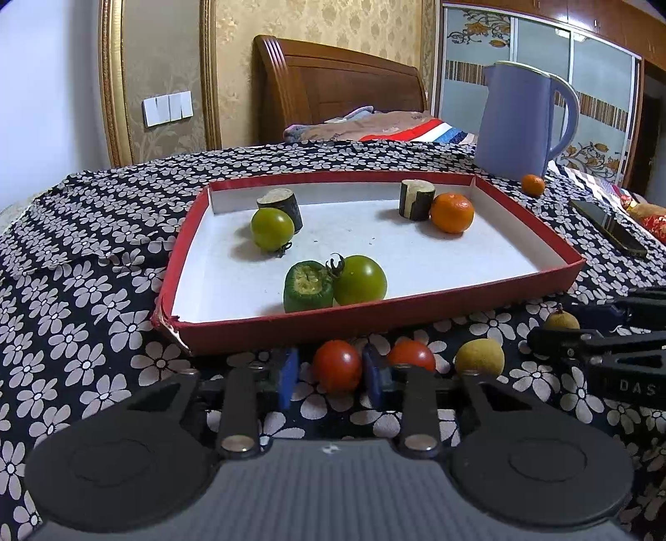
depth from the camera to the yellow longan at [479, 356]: 14.8cm
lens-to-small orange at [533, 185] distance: 41.7cm
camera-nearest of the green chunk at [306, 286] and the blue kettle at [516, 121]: the green chunk
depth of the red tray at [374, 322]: 17.3cm
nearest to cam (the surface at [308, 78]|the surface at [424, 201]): the surface at [424, 201]
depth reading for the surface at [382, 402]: 9.9cm
